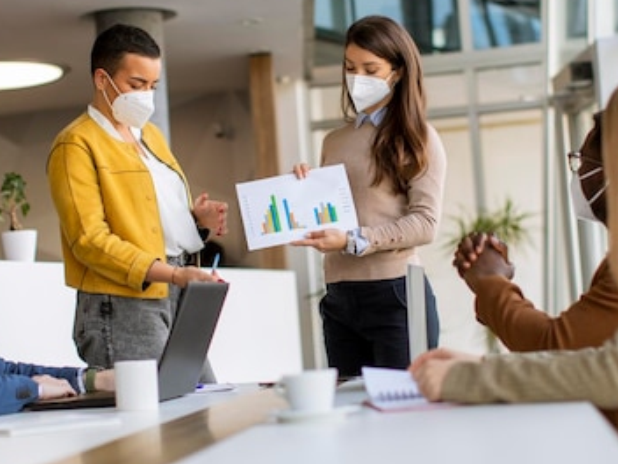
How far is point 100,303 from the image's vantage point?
3.48 metres

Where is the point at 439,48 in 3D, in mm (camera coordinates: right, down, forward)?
(1188, -1666, 12811)

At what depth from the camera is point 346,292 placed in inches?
141

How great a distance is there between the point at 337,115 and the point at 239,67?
1.12m

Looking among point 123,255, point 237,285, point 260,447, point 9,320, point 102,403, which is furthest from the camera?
point 237,285

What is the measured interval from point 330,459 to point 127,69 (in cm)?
228

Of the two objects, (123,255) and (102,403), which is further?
(123,255)

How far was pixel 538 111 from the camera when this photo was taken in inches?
499

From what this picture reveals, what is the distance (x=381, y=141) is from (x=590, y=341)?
4.32ft

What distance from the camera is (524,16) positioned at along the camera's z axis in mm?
12678

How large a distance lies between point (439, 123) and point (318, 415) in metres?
11.0

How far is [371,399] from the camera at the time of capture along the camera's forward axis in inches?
88.7

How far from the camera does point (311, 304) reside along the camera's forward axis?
13.1m

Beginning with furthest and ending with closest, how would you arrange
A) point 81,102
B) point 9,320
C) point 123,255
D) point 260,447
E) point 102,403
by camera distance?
point 81,102 > point 9,320 > point 123,255 > point 102,403 > point 260,447

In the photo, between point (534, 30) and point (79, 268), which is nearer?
point (79, 268)

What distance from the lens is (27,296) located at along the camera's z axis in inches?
247

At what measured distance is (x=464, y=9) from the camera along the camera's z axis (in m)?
12.8

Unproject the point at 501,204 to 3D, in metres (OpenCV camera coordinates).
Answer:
(1.72, -0.24, 12.61)

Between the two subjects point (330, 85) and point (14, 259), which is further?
point (330, 85)

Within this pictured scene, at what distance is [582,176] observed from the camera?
2845mm

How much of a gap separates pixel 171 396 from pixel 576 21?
8.79m

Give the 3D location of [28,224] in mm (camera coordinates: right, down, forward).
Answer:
(-2800, -80, 14194)

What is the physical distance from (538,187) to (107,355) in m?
9.53
